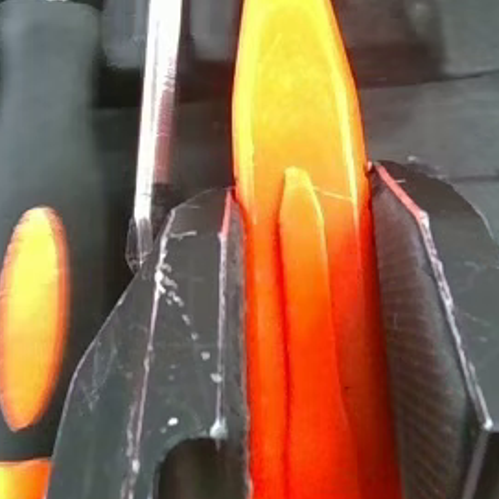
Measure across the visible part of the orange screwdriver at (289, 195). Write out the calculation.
Actual span ≈ 1.6 cm
Endpoints: (237, 200), (368, 188)
Span in pixels = √((368 − 237)² + (200 − 188)²) = 132 px
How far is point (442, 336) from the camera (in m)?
0.063
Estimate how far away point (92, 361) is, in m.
0.064
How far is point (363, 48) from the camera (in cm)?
11.6
